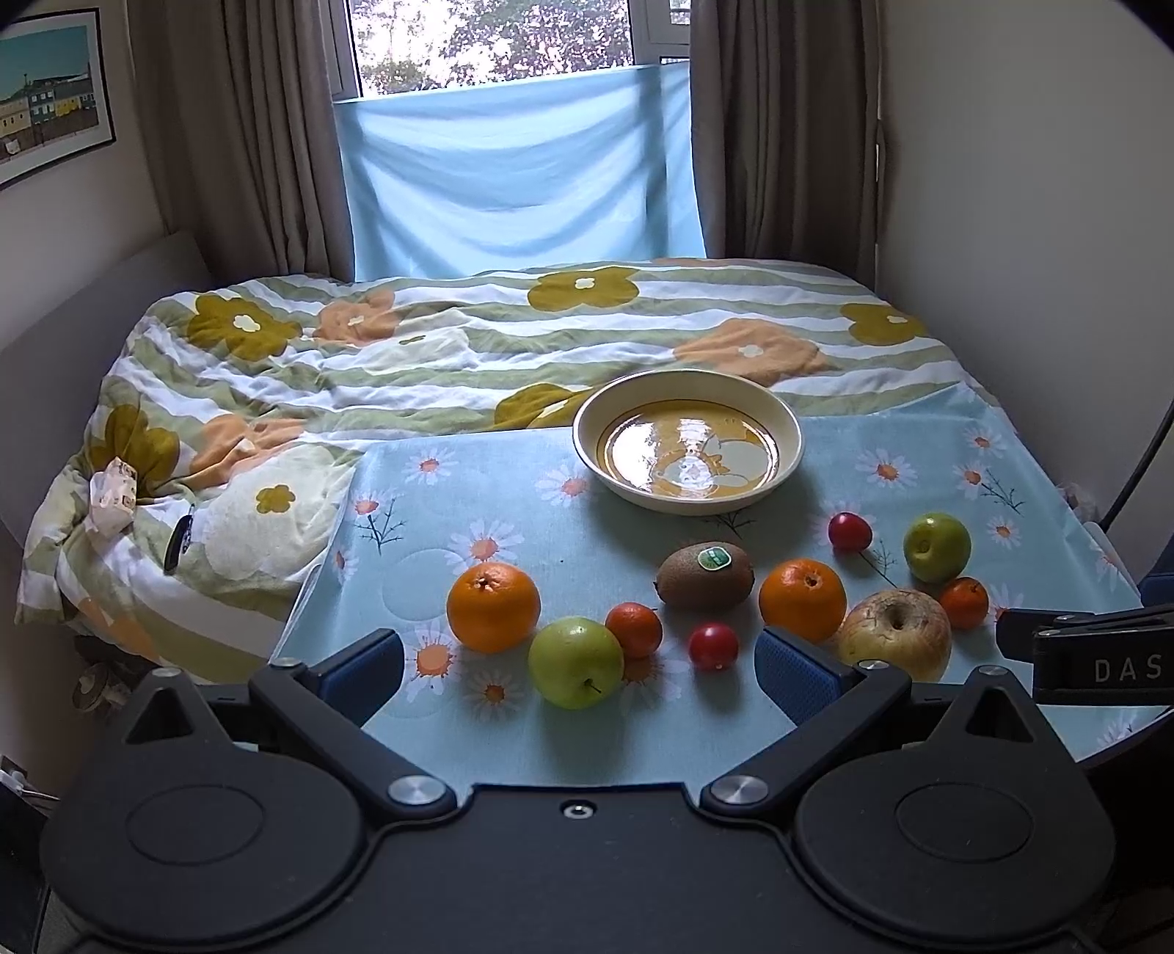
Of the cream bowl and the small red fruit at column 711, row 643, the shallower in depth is the small red fruit.
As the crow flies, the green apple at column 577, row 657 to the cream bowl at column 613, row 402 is 12in.
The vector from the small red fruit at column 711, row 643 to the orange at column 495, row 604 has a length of 5in.
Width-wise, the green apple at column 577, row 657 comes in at 2in.
